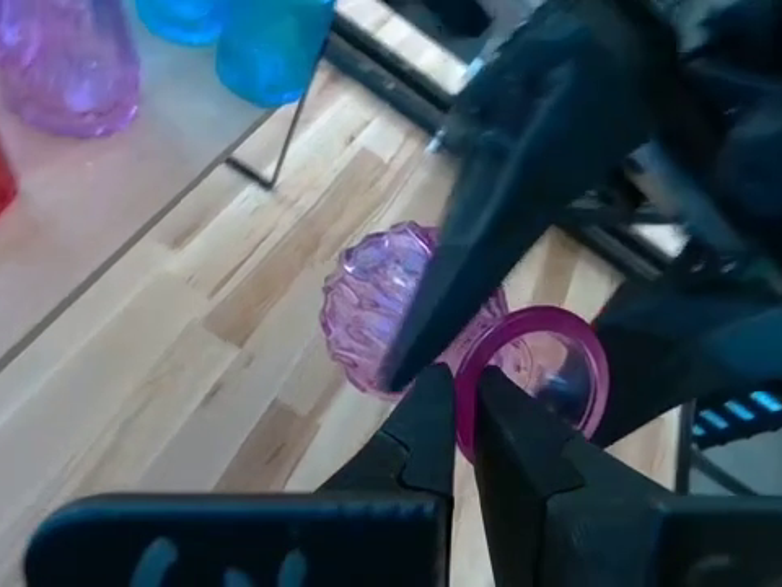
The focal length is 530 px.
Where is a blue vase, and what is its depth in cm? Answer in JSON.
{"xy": [276, 31], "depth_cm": 33.4}
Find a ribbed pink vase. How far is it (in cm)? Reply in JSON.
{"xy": [69, 79], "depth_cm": 26.9}
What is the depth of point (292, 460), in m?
0.405
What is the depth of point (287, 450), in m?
0.407
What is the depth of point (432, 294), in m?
0.116
